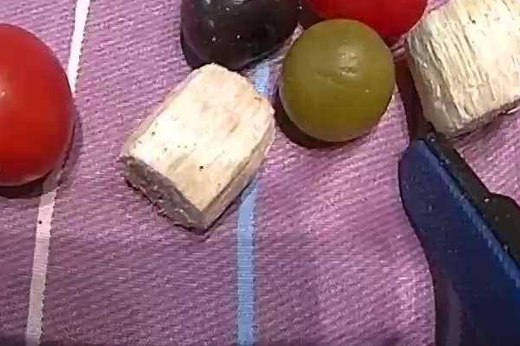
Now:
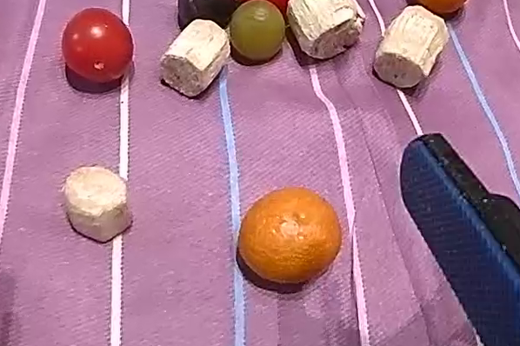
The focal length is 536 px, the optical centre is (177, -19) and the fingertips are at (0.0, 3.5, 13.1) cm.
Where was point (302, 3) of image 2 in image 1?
[457, 34]
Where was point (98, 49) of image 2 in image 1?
out of view
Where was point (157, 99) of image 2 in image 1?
[114, 226]
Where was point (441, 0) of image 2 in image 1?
out of view
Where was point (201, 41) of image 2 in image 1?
[211, 132]
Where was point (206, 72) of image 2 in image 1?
[213, 203]
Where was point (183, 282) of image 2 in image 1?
out of view
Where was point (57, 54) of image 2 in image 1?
out of view
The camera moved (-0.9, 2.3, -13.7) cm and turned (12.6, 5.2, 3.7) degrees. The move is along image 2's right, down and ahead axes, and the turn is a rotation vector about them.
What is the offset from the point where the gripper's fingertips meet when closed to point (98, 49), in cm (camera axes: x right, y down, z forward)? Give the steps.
Same point in image 1: out of view, so can't triangulate
Depth by eye ≈ 21.6 cm
Right of the camera = (x - centre x) × depth / focal length = (98 - 177) × 21.6 / 536 = -3.2 cm
Down from the camera = (y - centre y) × depth / focal length = (49 - (-19)) × 21.6 / 536 = 2.7 cm
Offset = (right, down, depth) - fingertips = (-3.2, 2.7, 21.6) - (0.0, 3.5, 13.1) = (-3.2, -0.8, 8.5) cm
Is that point where the fingertips would close? no
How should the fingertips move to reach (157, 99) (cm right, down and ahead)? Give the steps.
Same point in image 1: (114, 226)
Lens distortion: noticeable, but triangulation still works here
Without the rotation = (114, 226) rotated by (-12.6, -5.2, -3.7) degrees = (74, 399)
Disparity in y = 399 - 99 = 300 px
Pixels from centre = 399 - (-19) = 418 px
Depth = (focal length × move down - pixels from centre × move ahead) / disparity = (536 × 2.3 - 418 × (-13.7)) / 300 = (1232.8 - (-5726.6)) / 300 = 6959.4 / 300 = 23.2 cm
Right of the camera = (x - centre x) × depth / focal length = (157 - 177) × 23.2 / 536 = -0.9 cm
Down from the camera = (y - centre y) × depth / focal length = (99 - (-19)) × 23.2 / 536 = 5.1 cm
Offset = (right, down, depth) - fingertips = (-0.9, 5.1, 23.2) - (0.0, 3.5, 13.1) = (-0.9, 1.6, 10.1) cm
Is that point where the fingertips would close? no
